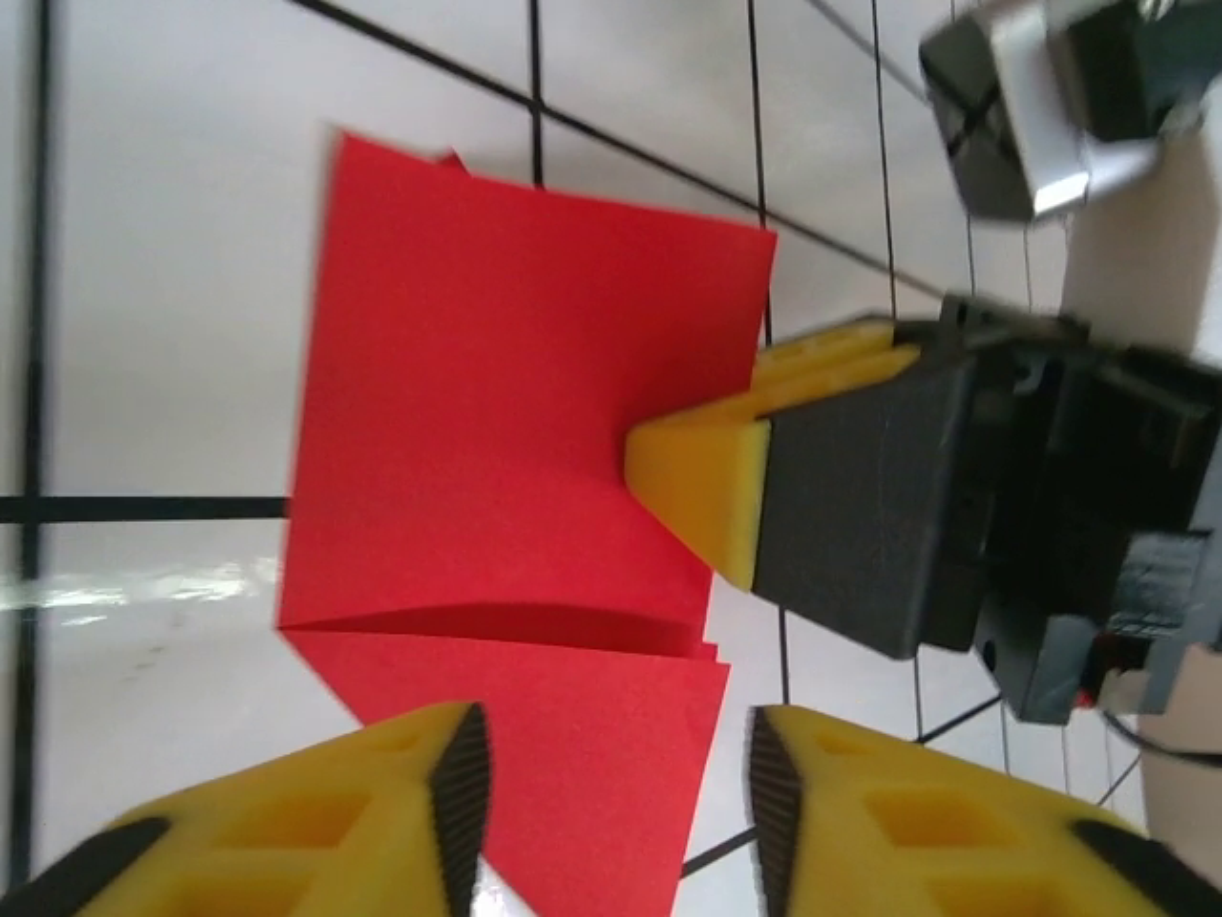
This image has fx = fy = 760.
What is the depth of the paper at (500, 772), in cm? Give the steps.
True span ≈ 5.1 cm
Edge pixels: (497, 872), (506, 645)
Span in the image = √((506 − 497)² + (872 − 645)²) = 227 px
Depth = focal length × true span / span in the image = 760 × 5.1 / 227 = 17.1 cm
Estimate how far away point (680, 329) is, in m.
0.165
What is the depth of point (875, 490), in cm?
13.4
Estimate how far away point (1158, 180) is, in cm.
13.2
